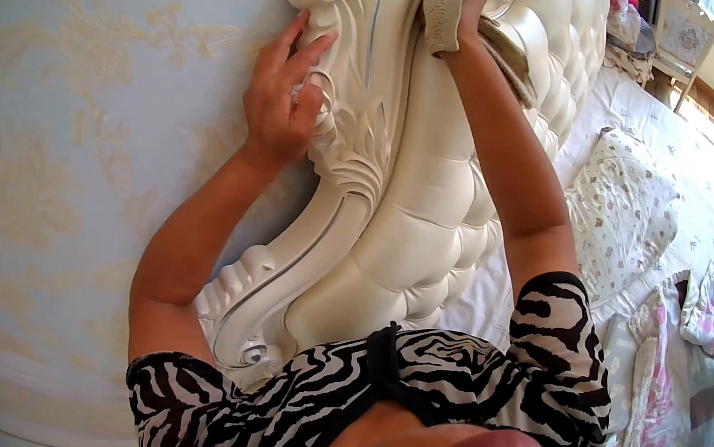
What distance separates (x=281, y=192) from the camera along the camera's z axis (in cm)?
41.6

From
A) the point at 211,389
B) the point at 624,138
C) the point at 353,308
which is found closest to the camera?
the point at 211,389

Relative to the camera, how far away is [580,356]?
0.521 feet

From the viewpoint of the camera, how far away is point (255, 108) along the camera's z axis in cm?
24.4

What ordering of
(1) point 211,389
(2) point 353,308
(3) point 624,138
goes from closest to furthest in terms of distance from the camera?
(1) point 211,389 → (2) point 353,308 → (3) point 624,138

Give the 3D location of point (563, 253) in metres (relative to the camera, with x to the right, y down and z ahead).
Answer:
(0.207, 0.035, 0.235)

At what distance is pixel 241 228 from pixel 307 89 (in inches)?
9.78

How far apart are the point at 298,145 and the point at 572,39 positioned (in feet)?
2.48

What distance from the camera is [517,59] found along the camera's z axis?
0.972 ft

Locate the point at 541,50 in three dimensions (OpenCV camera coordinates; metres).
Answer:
(0.377, -0.340, 0.414)

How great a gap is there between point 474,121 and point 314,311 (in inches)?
14.23

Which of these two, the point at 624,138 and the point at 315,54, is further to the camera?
the point at 624,138

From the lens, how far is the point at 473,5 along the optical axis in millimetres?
216

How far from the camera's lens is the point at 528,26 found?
1.233ft

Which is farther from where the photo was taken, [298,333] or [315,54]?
[298,333]

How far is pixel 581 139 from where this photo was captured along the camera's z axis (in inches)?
35.80

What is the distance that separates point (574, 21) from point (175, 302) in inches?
38.35

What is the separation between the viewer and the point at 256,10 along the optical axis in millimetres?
225

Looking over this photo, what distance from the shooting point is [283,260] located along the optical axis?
0.38 metres

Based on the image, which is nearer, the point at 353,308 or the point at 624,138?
the point at 353,308

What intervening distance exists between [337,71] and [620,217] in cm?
97.6

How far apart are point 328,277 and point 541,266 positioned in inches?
11.86

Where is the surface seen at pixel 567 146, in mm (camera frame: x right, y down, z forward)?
(868, -295, 921)
